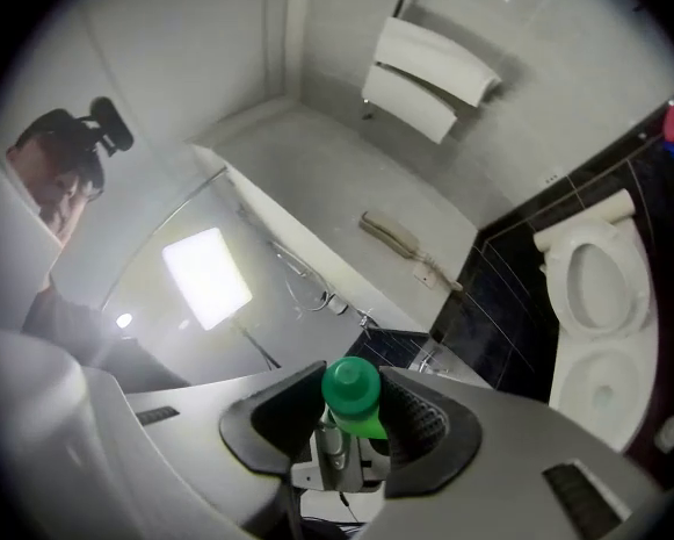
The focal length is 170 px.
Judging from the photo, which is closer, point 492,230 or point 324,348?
point 492,230

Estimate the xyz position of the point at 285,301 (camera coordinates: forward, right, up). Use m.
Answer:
(1.066, -0.319, -0.194)

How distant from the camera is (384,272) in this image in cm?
56.0

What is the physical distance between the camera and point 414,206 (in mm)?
658

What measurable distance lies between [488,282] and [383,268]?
1.694ft

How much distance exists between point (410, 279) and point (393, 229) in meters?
0.178

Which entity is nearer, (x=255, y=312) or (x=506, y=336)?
(x=506, y=336)

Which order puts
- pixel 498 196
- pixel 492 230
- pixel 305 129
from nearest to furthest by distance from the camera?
pixel 498 196 < pixel 492 230 < pixel 305 129

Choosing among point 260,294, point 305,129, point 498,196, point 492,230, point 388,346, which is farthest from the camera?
point 388,346

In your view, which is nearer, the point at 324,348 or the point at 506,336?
the point at 506,336

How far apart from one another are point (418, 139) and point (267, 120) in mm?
746

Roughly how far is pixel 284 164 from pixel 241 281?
572 millimetres

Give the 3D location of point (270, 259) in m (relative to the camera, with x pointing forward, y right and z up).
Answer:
(1.097, -0.425, 0.067)

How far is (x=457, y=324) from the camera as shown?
1.766 feet

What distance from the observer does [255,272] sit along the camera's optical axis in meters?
1.069

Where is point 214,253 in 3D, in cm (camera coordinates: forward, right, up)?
(73.1, -57.1, 7.6)

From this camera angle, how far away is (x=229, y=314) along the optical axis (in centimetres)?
74.9

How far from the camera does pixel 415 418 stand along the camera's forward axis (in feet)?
0.186

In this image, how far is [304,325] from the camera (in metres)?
1.102

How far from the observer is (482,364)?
0.503 m

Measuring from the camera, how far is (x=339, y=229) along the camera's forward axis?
585 mm

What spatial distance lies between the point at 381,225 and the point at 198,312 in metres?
0.819

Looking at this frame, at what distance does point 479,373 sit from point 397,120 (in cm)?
108.6
